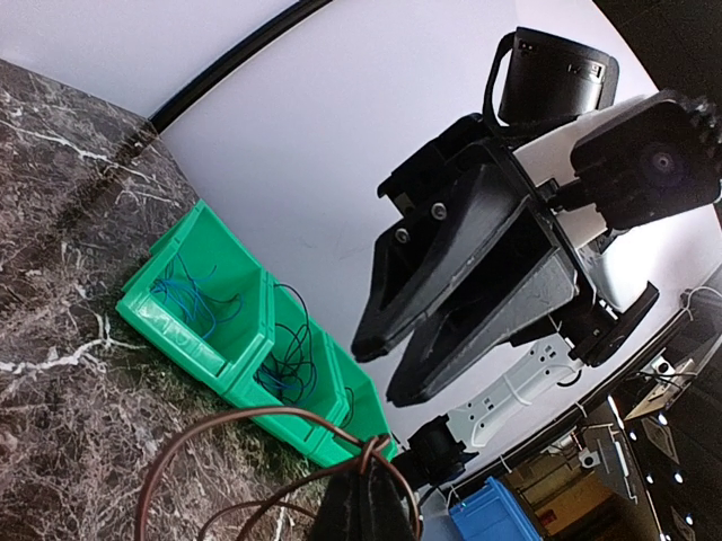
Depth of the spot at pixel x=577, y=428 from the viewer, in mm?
705 millimeters

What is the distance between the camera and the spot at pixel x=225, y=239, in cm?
42.6 centimeters

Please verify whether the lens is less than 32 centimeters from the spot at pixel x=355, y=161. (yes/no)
no

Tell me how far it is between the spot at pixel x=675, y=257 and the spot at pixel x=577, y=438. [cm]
46.7 centimeters

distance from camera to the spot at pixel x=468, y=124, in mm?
151 millimeters

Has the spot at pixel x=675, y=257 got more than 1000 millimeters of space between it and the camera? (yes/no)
no

